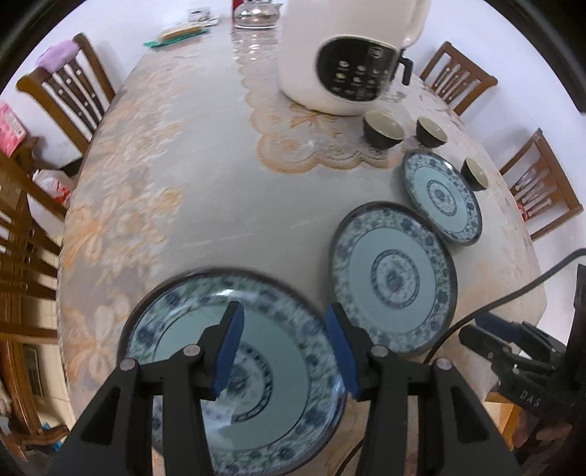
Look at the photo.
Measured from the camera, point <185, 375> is 0.061 metres away.
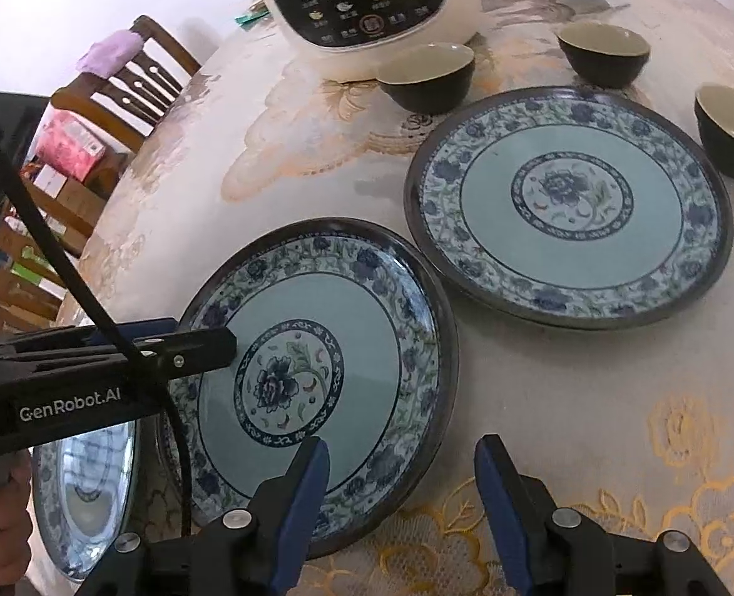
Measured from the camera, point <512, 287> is 0.134 metres away.
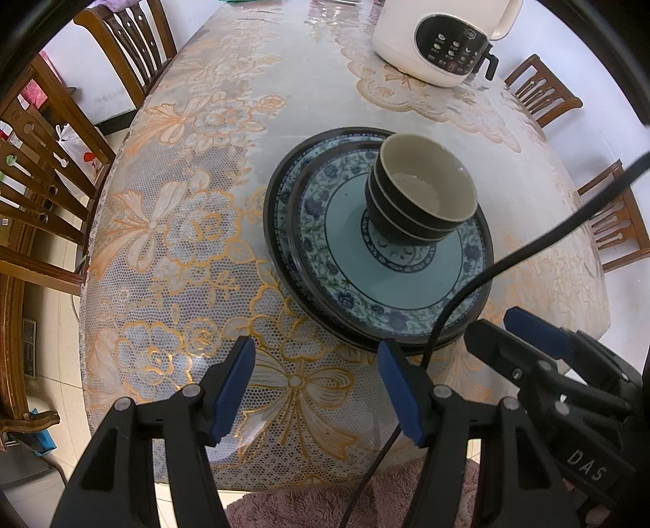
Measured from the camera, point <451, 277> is 0.152 metres away.
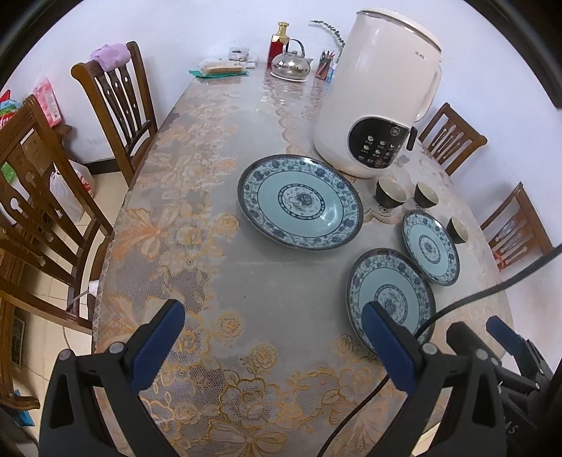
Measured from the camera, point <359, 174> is 0.339 metres away.
